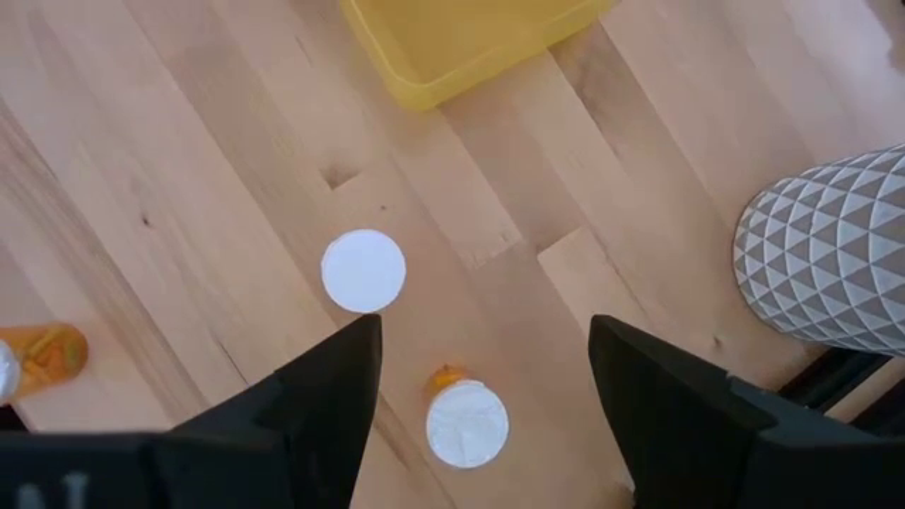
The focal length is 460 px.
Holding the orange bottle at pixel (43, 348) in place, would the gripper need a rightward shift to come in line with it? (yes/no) No.
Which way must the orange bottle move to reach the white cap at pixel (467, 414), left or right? Right.
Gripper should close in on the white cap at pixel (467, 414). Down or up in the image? Down.
